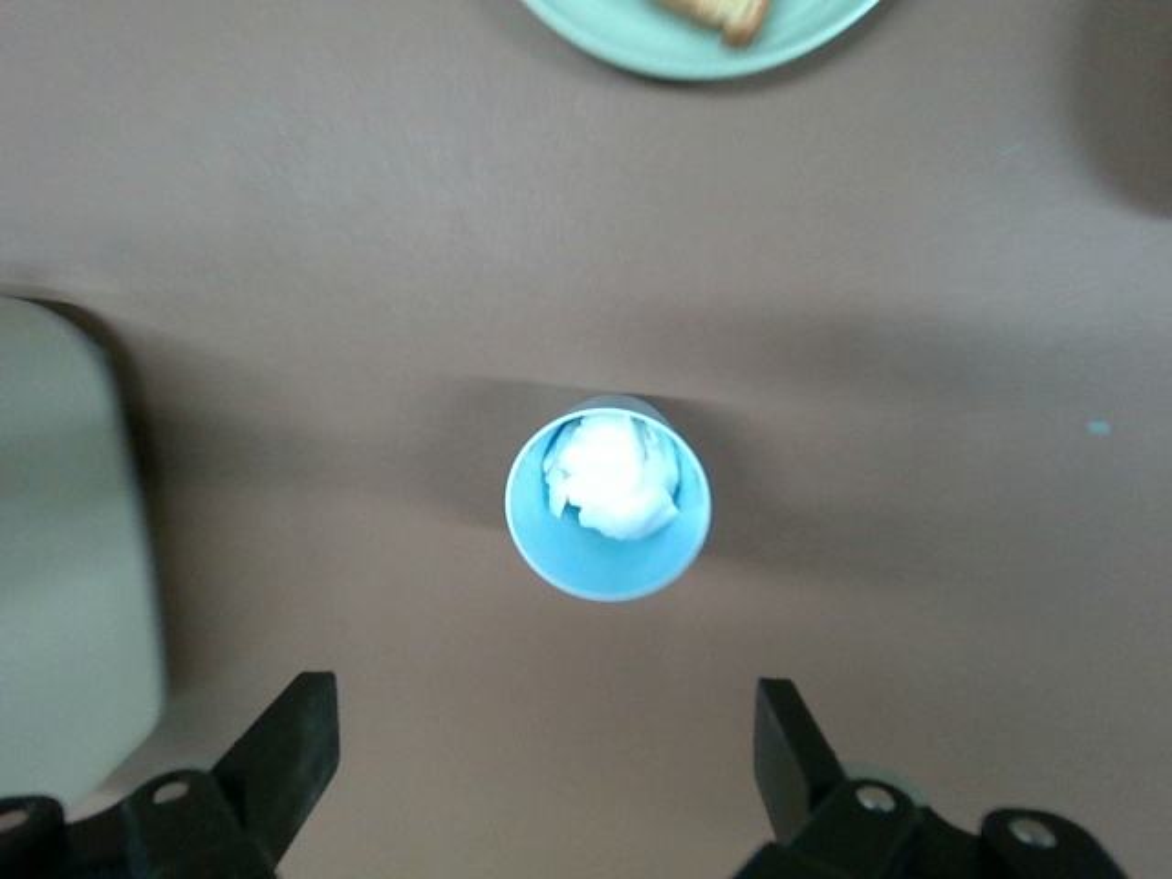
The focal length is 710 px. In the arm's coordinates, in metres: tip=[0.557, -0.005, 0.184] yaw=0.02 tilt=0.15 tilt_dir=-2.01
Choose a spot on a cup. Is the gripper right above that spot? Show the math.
Cup: pixel (592, 566)
Where the gripper would land: (591, 512)
Error right in the picture ≈ 0.002 m
Error up in the picture ≈ -0.017 m
Picture right, in the arm's axes = (cos(yaw), sin(yaw)) = (cos(0.02), sin(0.02)) = (1.000, 0.020)
Picture up, in the arm's axes = (-sin(yaw), cos(yaw)) = (-0.020, 1.000)
Move = error right × picture right + error up × picture up = 0.002 × (1.000, 0.020) + (-0.017) × (-0.020, 1.000) = (0.002, -0.017) m
Target = tip + move = (0.557, -0.005) + (0.002, -0.017) = (0.559, -0.022) m
Length of the move = √(0.002² + (-0.017)²) = 0.017 m
Lined up (within 0.02 m)? 0.017 < 0.02, so yes
